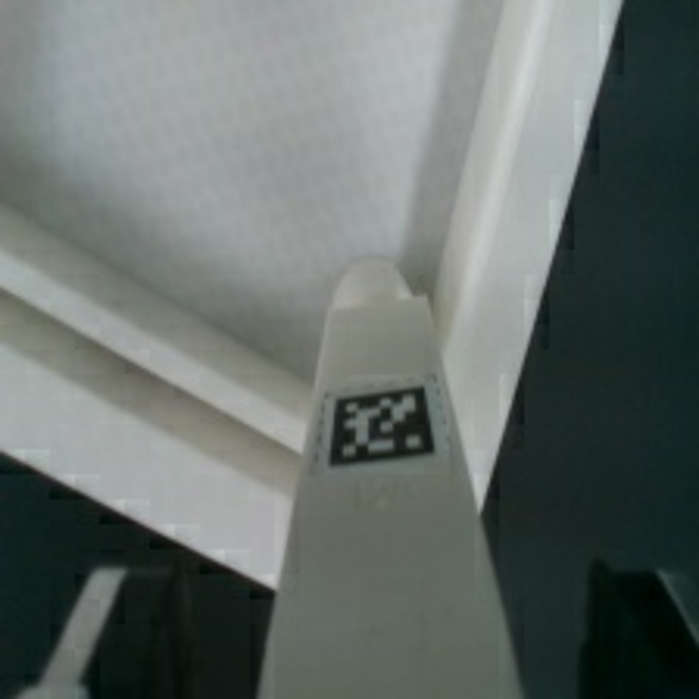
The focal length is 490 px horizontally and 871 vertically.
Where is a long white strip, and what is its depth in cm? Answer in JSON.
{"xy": [547, 63], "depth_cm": 14.9}
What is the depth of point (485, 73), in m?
0.174
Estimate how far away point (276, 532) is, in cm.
17.0
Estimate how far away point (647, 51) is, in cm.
18.1
